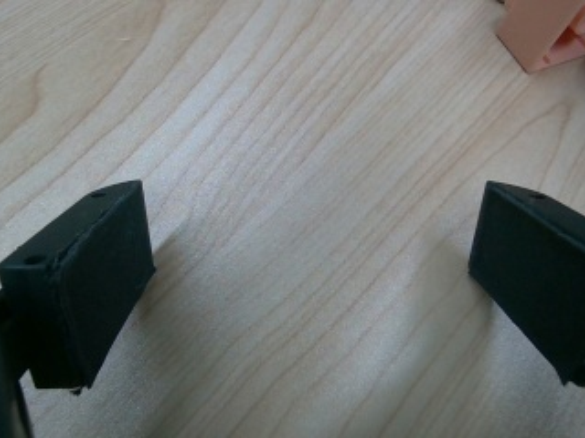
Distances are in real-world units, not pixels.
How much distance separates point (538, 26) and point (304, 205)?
0.091 m

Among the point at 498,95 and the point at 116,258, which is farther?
the point at 498,95

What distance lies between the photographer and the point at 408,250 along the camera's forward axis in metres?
0.104

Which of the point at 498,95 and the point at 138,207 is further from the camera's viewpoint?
the point at 498,95

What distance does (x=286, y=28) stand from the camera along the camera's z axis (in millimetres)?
132

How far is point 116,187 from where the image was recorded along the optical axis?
0.289ft

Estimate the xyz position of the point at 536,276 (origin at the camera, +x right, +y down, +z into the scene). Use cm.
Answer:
(4.3, 1.0, 7.0)

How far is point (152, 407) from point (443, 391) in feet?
0.217

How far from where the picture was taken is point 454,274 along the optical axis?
0.101m

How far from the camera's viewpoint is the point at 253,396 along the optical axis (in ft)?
0.293

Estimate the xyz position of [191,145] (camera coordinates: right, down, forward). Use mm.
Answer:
(-29, -21, 114)

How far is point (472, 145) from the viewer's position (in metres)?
0.116

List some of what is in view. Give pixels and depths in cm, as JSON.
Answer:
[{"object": "peach brick", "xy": [571, 31], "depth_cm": 12.4}]

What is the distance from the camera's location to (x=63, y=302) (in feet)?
0.199

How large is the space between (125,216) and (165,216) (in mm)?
25

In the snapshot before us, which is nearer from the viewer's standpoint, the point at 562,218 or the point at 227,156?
the point at 562,218

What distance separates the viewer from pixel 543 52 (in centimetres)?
12.0
